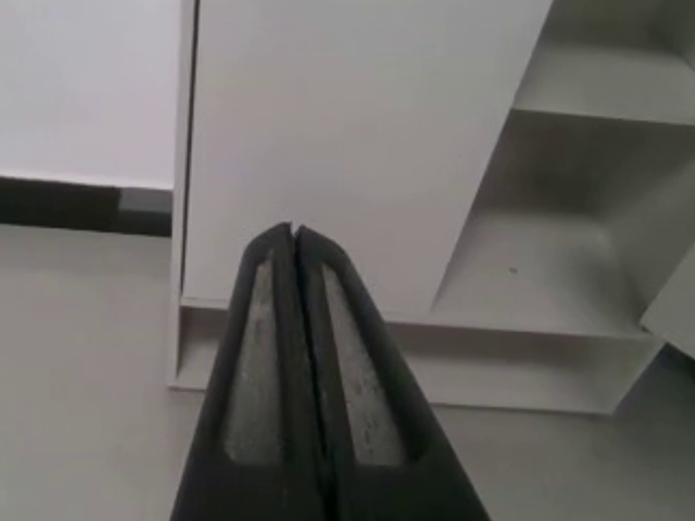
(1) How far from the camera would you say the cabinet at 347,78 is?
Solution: About 17.5in.
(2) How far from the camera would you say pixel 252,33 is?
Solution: About 16.3in.
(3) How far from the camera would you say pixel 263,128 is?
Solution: About 18.0in.
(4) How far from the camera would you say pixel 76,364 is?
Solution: About 24.5in.
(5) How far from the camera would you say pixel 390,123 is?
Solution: About 18.5in.
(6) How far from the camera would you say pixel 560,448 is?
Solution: About 27.4in.
